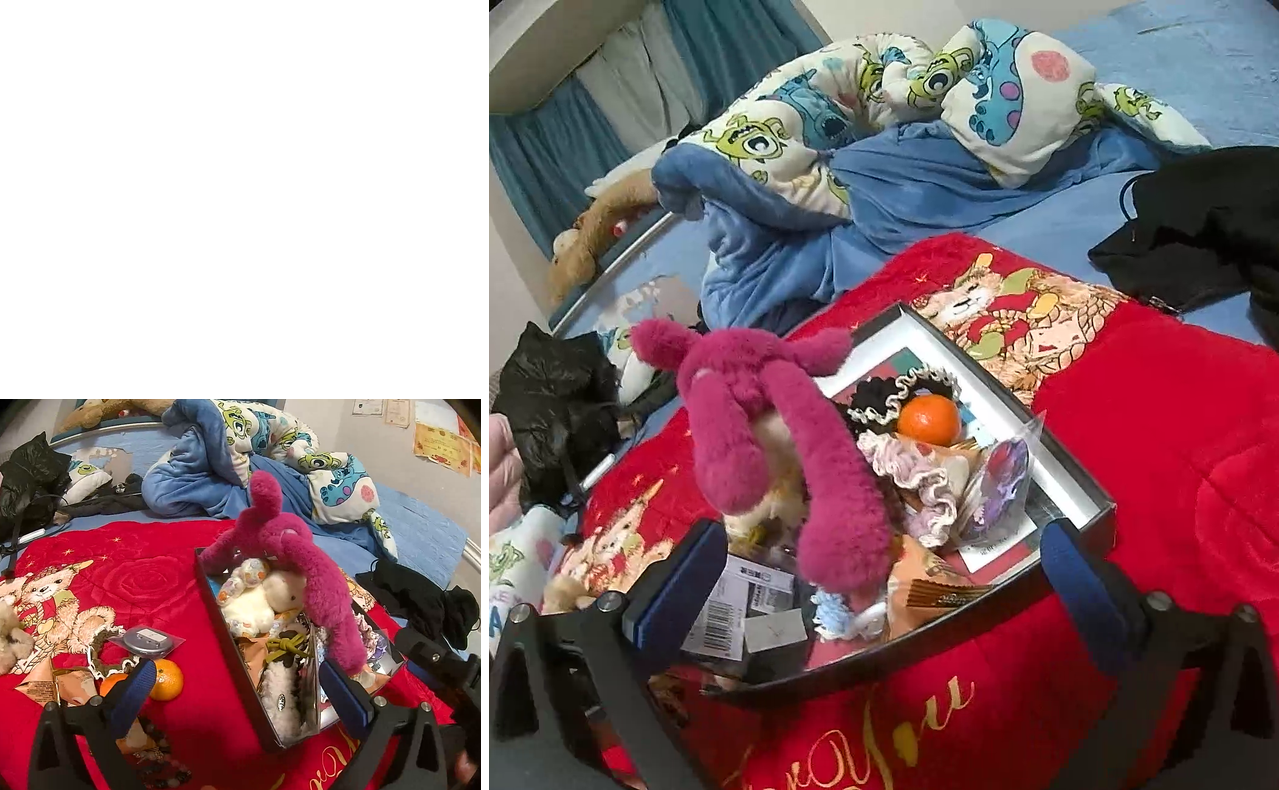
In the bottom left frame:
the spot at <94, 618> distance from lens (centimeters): 20.3
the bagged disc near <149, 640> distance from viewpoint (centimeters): 18.2
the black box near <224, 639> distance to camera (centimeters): 19.7
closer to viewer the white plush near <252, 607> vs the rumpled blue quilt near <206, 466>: white plush
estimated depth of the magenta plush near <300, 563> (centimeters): 16.5
